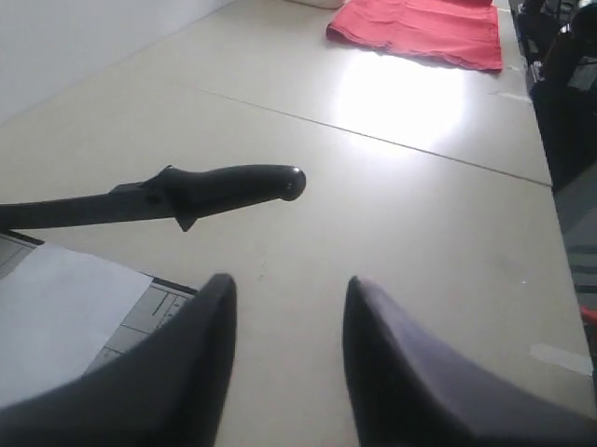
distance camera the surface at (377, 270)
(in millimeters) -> Maybe 455mm.
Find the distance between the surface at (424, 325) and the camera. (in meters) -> About 0.087m.
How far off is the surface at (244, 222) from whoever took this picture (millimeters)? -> About 490mm.
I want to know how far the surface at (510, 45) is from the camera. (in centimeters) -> I'd say 99.9cm.
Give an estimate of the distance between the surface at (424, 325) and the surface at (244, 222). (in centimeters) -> Straight line: 41.1cm.
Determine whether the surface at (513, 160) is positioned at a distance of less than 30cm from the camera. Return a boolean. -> False
